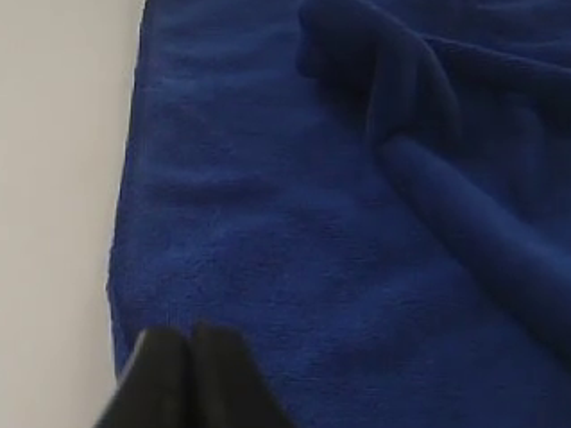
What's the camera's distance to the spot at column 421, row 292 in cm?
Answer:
29.0 centimeters
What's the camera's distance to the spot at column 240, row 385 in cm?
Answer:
9.9 centimeters
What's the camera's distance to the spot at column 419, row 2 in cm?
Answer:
40.6 centimeters
